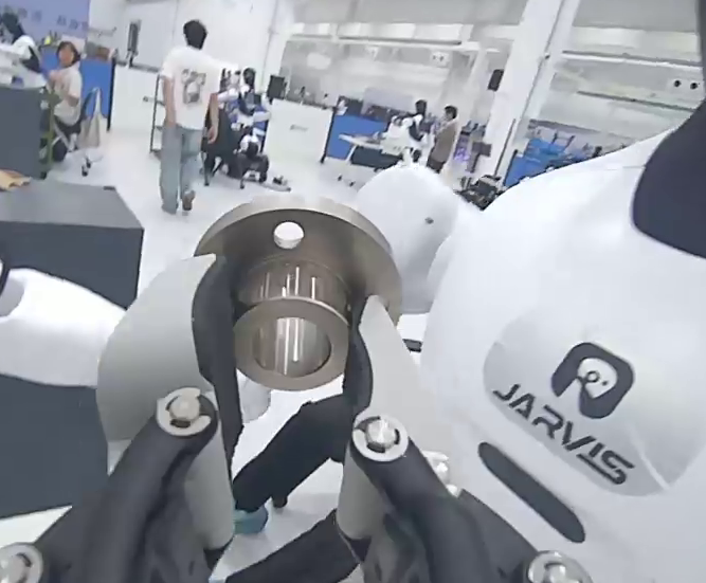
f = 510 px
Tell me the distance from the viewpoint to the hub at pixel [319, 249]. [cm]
13.3 centimeters.

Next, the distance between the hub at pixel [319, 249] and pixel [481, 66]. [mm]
7199 millimeters.

